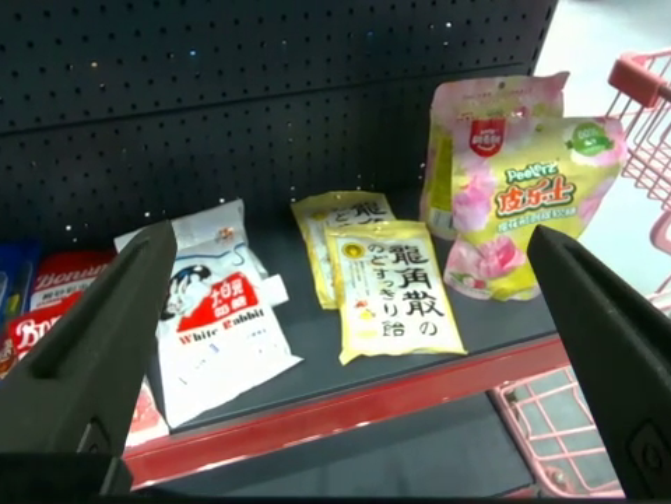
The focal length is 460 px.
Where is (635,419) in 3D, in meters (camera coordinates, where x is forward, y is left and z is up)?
(0.086, -0.056, -0.031)

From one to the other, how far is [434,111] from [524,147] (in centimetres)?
9.9

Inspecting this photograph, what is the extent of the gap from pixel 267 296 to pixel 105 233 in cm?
24.7

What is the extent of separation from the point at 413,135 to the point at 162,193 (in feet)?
1.119

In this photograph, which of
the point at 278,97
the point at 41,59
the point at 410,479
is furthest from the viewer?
the point at 410,479

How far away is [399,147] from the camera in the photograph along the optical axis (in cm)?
64.3

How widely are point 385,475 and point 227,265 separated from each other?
19.76 inches

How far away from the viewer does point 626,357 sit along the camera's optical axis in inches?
3.51

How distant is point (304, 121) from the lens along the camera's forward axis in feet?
1.866

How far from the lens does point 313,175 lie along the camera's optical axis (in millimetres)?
627

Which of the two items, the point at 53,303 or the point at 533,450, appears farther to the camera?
the point at 533,450

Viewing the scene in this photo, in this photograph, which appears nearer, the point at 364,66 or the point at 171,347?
the point at 171,347

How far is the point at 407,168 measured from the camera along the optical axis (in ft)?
2.209

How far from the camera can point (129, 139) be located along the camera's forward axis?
1.680ft

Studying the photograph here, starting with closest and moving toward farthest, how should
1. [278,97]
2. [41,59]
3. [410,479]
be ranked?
1. [41,59]
2. [278,97]
3. [410,479]

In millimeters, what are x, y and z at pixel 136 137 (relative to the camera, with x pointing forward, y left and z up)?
(513, 226, 129)

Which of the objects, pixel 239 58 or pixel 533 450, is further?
pixel 533 450

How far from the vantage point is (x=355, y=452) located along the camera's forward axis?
0.798 metres

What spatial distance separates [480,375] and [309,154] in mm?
340

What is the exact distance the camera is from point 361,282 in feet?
1.695

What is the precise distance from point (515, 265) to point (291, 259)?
0.260m

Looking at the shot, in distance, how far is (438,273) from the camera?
0.541 metres

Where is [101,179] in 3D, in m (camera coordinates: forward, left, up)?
(0.533, 0.276, 0.085)
